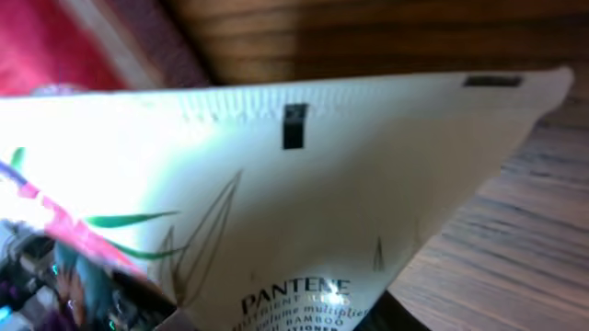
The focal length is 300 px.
**Question:** Checking: how far is the surface at (433,30) from my camera right now in meters? Leave out the unit.
**Answer:** 0.07

**Question:** I'd like to know the distance between the surface at (561,293) and the surface at (231,33). Answer in meters. Leave out the unit.
**Answer:** 0.14

**Question:** Please report the distance between the lens and the surface at (231,33). Answer in meters. Leave out the unit.
**Answer:** 0.10

**Question:** Is it the surface at (275,283) or the surface at (487,220) that's farther from the camera?
**Answer:** surface at (487,220)

**Question:** Between the surface at (487,220) and the surface at (266,295), how far is it in meters? Leave out the unit.
**Answer:** 0.07

**Question:** Guess how far the surface at (561,293) is from the lens. Answer in meters. Leave out the unit.
**Answer:** 0.10

